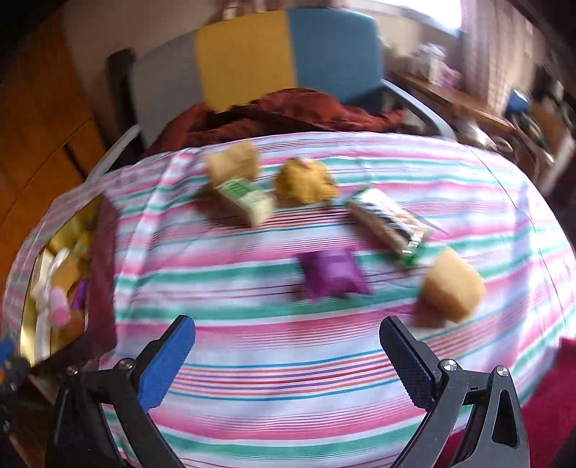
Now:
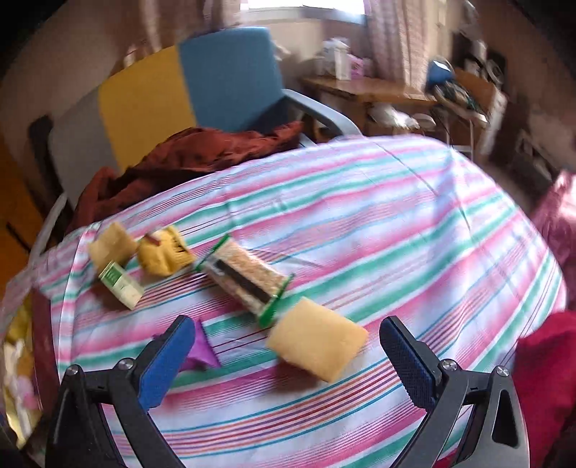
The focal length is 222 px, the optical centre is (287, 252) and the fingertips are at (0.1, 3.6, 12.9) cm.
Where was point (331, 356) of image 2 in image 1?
[469, 299]
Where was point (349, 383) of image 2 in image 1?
[464, 329]
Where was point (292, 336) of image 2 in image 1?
[444, 275]
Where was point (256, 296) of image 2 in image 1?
[404, 239]
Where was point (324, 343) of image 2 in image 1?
[466, 283]
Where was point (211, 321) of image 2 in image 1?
[358, 253]
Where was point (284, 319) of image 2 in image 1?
[436, 262]
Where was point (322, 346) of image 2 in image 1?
[465, 288]
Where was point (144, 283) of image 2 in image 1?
[275, 205]
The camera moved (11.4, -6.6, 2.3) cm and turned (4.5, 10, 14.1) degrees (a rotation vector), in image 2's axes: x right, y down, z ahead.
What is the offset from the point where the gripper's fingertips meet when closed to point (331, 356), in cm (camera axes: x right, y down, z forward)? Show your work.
Same point in image 1: (469, 299)
Lens distortion: too large to triangulate
Estimated depth ≈ 15.2 cm
Right of the camera ≈ 3.3 cm
Down from the camera ≈ 7.9 cm
Offset = (right, down, depth) - fingertips = (3.3, 7.9, 15.2) - (0.1, 3.6, 12.9) = (3.2, 4.3, 2.3) cm
Would the fingertips close on that exact spot? no
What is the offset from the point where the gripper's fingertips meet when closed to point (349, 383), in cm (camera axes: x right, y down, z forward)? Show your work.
Same point in image 1: (464, 329)
Lens distortion: too large to triangulate
Estimated depth ≈ 16.5 cm
Right of the camera ≈ 5.4 cm
Down from the camera ≈ 11.6 cm
Offset = (right, down, depth) - fingertips = (5.4, 11.6, 16.5) - (0.1, 3.6, 12.9) = (5.3, 8.0, 3.6) cm
Would the fingertips close on that exact spot? no
